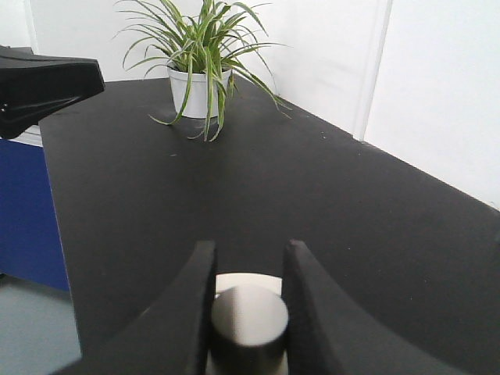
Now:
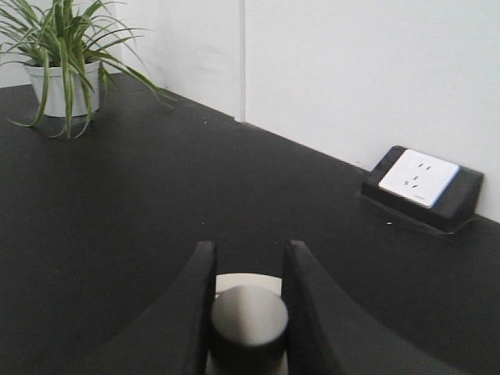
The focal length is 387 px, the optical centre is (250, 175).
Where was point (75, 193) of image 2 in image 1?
[225, 199]
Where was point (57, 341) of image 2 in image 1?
hidden
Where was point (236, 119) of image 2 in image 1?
[354, 137]
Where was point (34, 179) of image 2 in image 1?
[187, 180]
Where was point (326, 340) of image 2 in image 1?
on the gripper
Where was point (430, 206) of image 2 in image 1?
out of view
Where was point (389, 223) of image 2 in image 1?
out of view
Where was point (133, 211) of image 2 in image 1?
[279, 225]
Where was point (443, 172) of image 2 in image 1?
out of view
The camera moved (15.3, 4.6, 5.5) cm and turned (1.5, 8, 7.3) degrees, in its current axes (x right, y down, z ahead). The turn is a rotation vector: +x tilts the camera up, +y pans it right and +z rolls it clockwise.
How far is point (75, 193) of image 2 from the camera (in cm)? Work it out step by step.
In image 1: (225, 199)
Lens distortion: small
Without the rotation = (225, 199) rotated by (-1.5, -8, -7.3) degrees = (174, 216)
Parallax in x = 174 - 75 = 99 px
Pixels from centre = 174 - 250 = -76 px
Depth = (focal length × move right - pixels from centre × move ahead) / parallax = (387 × 15.3 - (-76) × 5.5) / 99 = (5921.1 - (-418)) / 99 = 6339.1 / 99 = 64.0 cm
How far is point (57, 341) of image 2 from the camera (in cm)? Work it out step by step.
In image 1: hidden, so can't triangulate
Depth by eye ≈ 38.9 cm
